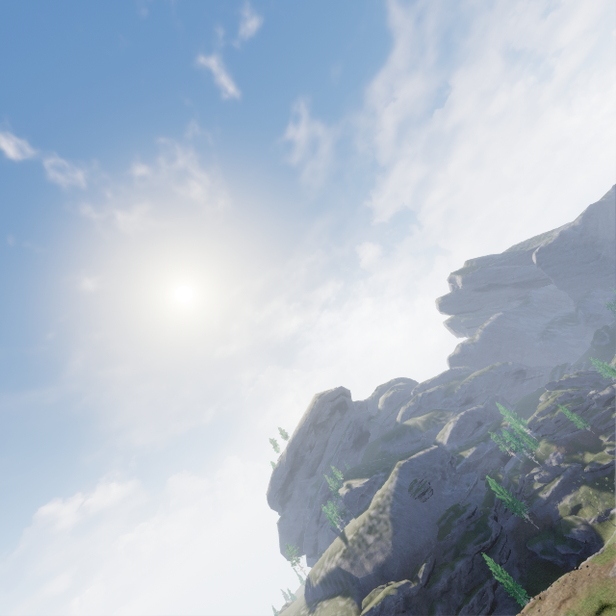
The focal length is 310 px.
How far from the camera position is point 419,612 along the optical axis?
2776 inches

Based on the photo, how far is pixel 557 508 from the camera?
262 feet

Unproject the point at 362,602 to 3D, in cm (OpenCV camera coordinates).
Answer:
(1334, 7214, 7556)

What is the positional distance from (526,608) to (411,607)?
43316 mm

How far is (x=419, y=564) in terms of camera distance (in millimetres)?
78938

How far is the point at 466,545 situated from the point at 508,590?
13.3 m

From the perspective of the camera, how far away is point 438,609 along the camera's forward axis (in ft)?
229

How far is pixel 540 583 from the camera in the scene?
7119 centimetres

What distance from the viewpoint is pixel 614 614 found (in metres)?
31.7

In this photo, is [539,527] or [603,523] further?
[539,527]

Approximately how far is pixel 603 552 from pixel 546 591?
884cm

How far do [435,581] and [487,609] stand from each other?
35.7 ft

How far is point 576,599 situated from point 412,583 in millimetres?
50808

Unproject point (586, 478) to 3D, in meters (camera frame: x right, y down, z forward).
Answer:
(72.21, 44.27, 79.81)

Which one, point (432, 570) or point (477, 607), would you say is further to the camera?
point (432, 570)

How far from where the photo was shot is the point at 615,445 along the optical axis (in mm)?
78500

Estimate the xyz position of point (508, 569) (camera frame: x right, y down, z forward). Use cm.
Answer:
(5054, 6581, 7756)

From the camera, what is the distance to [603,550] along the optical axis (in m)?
38.2

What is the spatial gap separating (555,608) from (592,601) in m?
4.69

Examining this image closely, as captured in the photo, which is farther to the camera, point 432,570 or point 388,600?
point 432,570

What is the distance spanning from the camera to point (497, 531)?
7800cm
